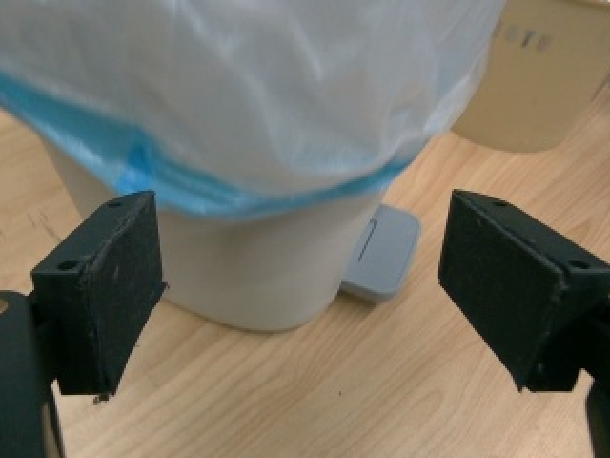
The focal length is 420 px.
- Depth to the surface at <258, 186>, please. (Unit: meters)
- 0.121 metres
- So how far away from us is the surface at <206, 109> in this picture? (Unit: meters)
- 0.101 metres
- Quick one: depth of the surface at <426, 279>? (Unit: meters)
- 0.284 metres
- Say the depth of the surface at <370, 249>. (Unit: meters)
- 0.256 metres
- in the picture how much farther away the surface at <349, 367> is than the surface at <33, 430>
(Unit: meters)
- 0.193 metres
- Checking: how far is the surface at <281, 329> from my camera right now? (Unit: meters)
- 0.243 metres
- The surface at <258, 186> and the surface at <281, 329>: distance? (Unit: meters)
- 0.141 metres
